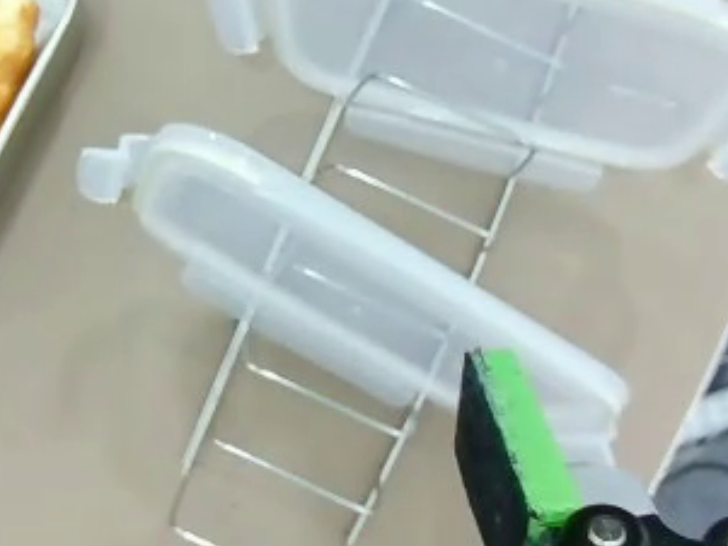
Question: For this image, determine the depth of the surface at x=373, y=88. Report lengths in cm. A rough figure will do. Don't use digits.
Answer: Forty-one centimetres

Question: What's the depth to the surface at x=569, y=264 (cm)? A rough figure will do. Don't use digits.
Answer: Forty-two centimetres

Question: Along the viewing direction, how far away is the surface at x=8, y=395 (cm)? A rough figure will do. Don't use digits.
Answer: Forty-one centimetres

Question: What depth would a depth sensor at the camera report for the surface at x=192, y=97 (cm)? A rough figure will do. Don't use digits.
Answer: Forty-two centimetres

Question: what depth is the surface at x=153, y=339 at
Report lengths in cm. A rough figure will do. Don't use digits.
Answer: Forty-two centimetres

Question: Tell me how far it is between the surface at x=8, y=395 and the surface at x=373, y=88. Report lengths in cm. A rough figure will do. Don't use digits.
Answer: Twenty-four centimetres

